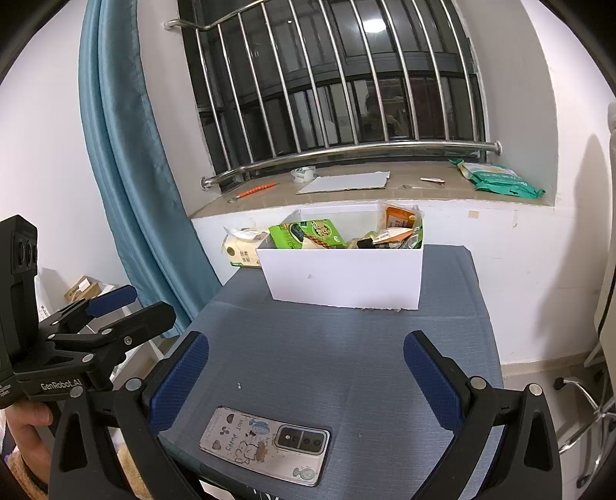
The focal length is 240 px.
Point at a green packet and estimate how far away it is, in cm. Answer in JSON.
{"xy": [289, 235], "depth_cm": 45.6}
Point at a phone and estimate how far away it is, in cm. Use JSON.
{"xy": [287, 452], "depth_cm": 20.8}
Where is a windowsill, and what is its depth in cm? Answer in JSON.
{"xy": [403, 172], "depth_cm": 71.8}
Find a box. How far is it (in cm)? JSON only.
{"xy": [384, 278], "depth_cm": 35.0}
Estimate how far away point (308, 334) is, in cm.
37.9
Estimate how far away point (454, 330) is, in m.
0.305
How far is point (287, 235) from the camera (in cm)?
45.2
